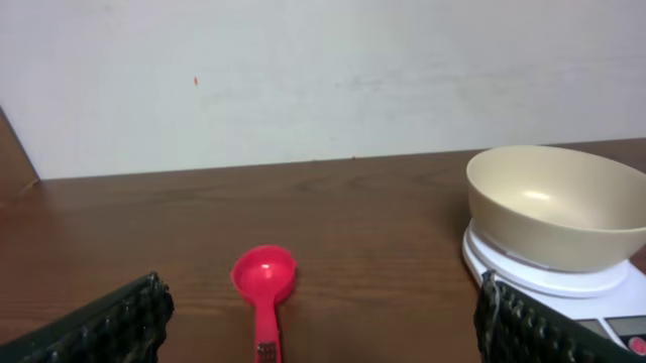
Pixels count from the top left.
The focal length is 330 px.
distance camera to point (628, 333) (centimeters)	25.9
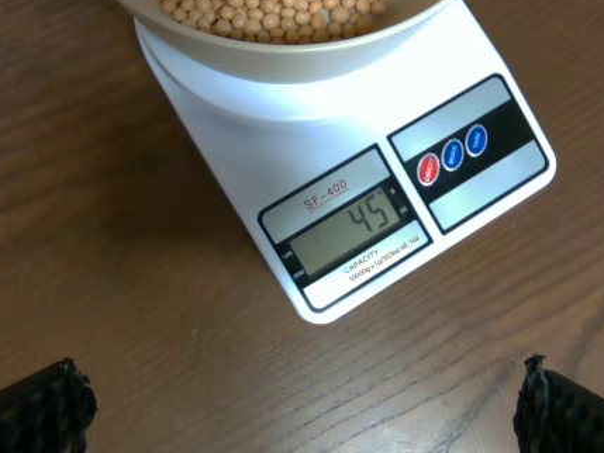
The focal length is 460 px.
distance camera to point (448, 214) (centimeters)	22.0
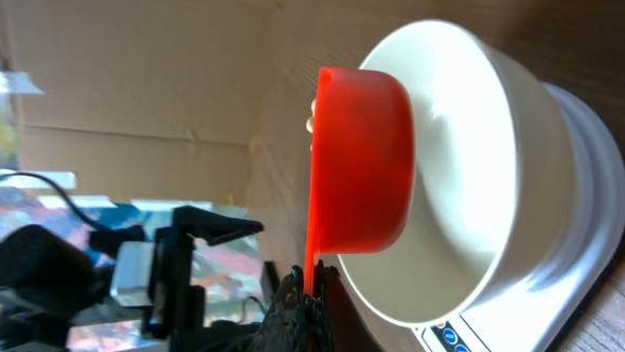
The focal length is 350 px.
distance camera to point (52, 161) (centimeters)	88.3
